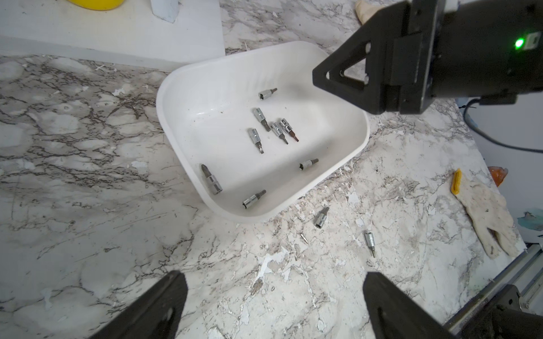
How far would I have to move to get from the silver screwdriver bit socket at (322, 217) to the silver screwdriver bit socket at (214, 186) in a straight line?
156 mm.
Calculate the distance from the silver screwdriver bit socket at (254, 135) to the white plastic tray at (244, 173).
50 mm.
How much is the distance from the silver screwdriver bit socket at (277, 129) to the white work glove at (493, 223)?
522 mm.
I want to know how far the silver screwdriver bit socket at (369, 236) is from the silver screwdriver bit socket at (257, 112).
238 mm.
